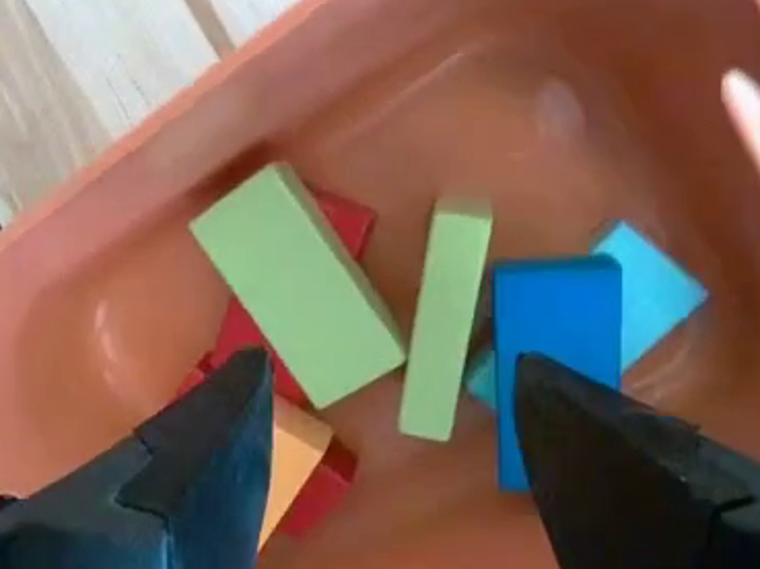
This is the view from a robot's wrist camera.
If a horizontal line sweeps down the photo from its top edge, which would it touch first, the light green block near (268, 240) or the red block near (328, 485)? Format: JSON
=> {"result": "the light green block"}
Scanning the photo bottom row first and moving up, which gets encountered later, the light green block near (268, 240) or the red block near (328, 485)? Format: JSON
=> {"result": "the light green block"}
